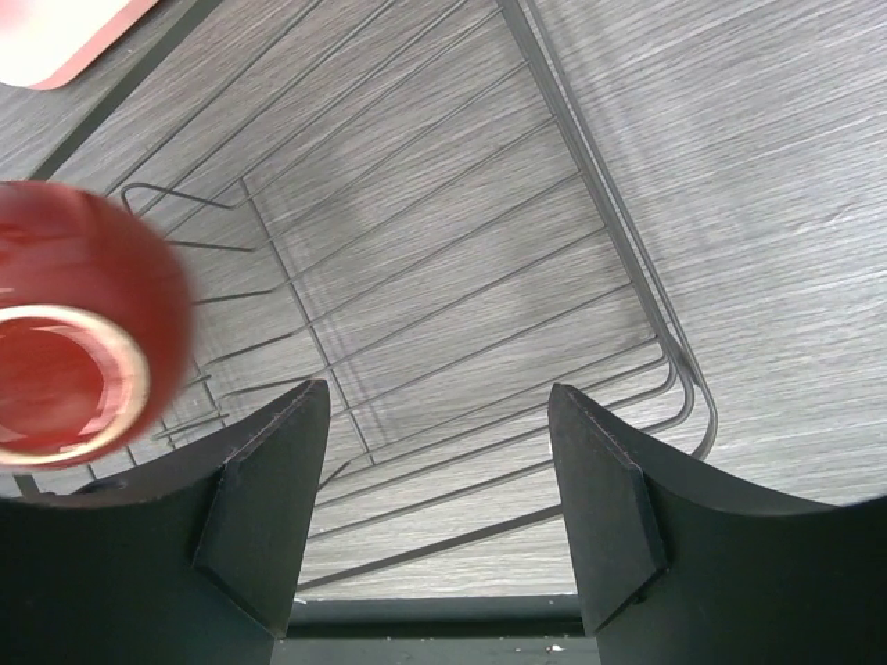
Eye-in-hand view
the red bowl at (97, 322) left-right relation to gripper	Left
